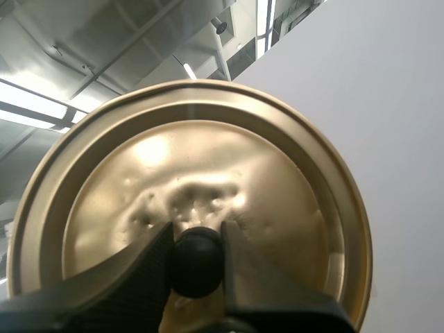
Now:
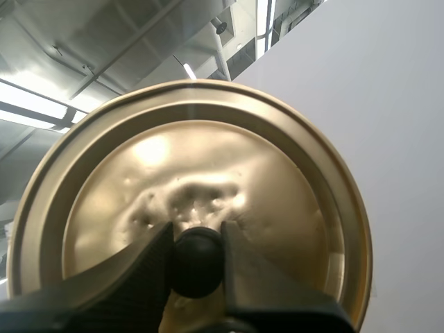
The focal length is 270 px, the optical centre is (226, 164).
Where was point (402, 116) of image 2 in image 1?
[402, 116]
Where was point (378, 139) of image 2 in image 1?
[379, 138]
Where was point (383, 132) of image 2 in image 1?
[383, 131]
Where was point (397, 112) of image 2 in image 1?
[398, 112]
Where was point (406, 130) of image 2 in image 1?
[407, 129]
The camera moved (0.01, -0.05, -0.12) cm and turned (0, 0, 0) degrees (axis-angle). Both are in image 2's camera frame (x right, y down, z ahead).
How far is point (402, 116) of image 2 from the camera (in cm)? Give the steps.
In image 1: (402, 116)
Lens distortion: small
With the camera's turn undone = (402, 116) rotated by (0, 0, 0) degrees = (402, 116)
Parallax in x = 402 - 402 = 0 px, too small to triangulate
Depth by eye ≈ 34.5 cm
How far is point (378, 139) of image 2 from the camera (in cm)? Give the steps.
In image 1: (379, 138)
Lens distortion: small
With the camera's turn undone = (379, 138) rotated by (0, 0, 0) degrees = (379, 138)
Parallax in x = 379 - 378 = 1 px, too small to triangulate
Depth by eye ≈ 35.2 cm
